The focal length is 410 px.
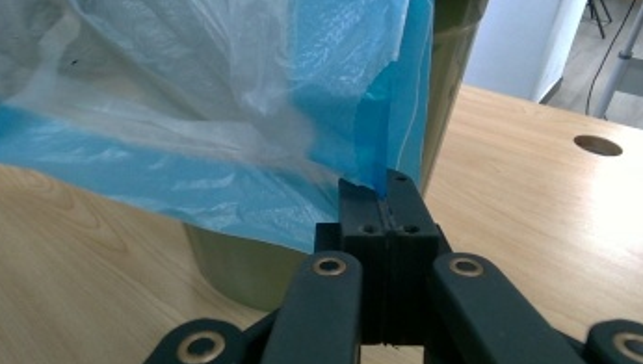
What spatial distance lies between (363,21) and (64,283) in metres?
0.266

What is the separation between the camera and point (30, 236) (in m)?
0.303

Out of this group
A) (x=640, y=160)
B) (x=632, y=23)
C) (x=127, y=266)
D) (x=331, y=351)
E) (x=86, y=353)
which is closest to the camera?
(x=331, y=351)

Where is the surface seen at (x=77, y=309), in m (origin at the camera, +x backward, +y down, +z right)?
(-0.251, 0.077, -0.148)

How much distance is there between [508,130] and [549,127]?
0.185 feet

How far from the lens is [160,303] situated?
25.5cm

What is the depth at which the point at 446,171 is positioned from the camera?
1.278ft

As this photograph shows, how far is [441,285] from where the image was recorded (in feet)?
0.218

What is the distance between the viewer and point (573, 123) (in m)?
0.488

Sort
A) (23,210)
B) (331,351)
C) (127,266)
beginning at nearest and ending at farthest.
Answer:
1. (331,351)
2. (127,266)
3. (23,210)

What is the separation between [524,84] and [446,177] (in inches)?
64.07

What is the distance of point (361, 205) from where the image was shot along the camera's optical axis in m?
0.094

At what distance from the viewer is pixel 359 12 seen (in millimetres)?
97

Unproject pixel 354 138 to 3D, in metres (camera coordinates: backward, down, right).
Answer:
(-0.107, -0.012, 0.009)

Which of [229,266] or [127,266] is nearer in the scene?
[229,266]

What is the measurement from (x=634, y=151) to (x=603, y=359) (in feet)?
1.621

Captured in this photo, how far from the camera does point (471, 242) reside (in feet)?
1.004

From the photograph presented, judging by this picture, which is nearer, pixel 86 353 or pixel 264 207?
pixel 264 207

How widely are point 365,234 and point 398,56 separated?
4.8cm

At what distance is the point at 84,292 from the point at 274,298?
124 millimetres

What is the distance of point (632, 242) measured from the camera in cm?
30.7

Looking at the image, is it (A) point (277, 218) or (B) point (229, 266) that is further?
(B) point (229, 266)

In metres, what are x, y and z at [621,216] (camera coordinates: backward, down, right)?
(-0.335, 0.030, 0.258)
